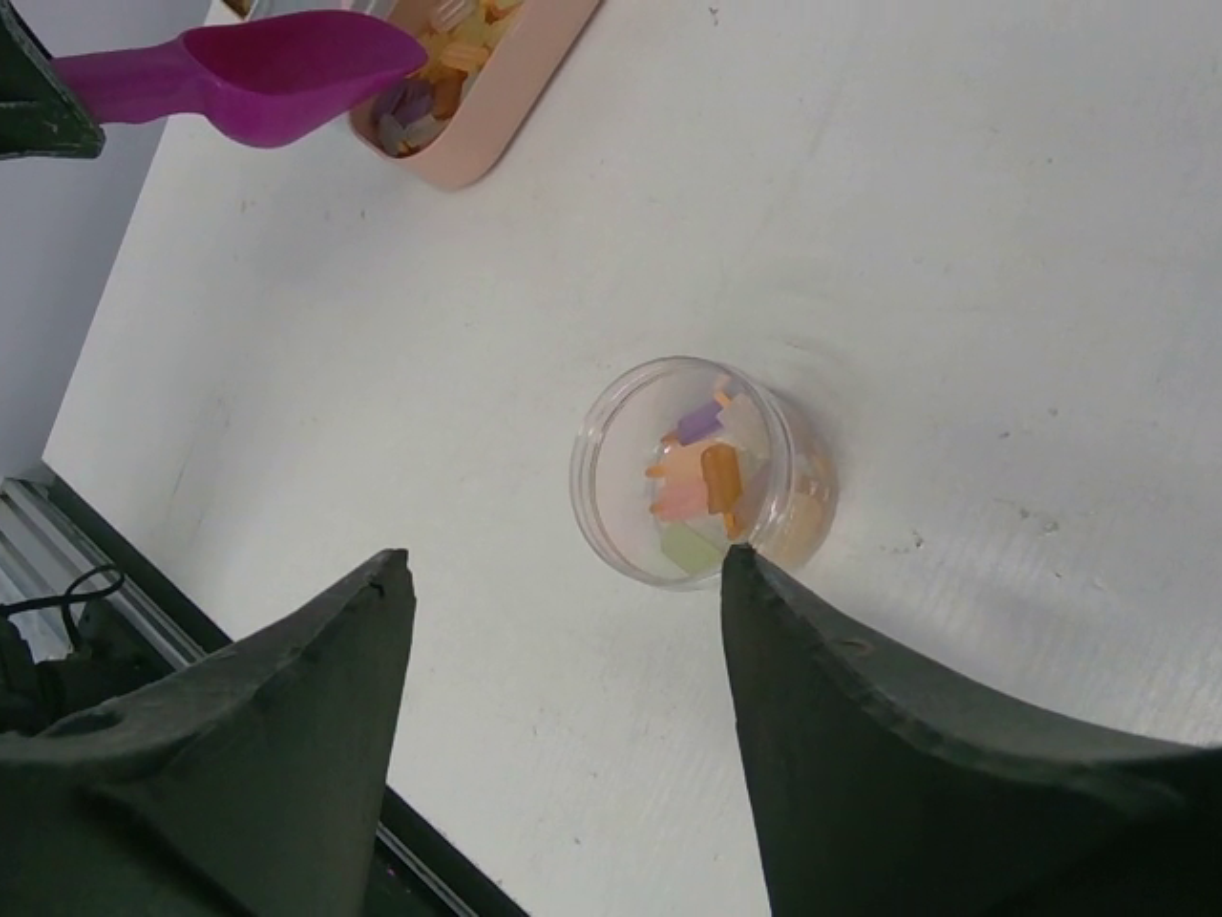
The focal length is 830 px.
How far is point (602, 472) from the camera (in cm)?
37.7
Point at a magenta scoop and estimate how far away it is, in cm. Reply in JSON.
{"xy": [270, 75], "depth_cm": 36.2}
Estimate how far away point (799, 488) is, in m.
0.305
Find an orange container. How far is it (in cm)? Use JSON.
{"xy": [461, 153], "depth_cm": 42.8}
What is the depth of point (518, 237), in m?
0.432
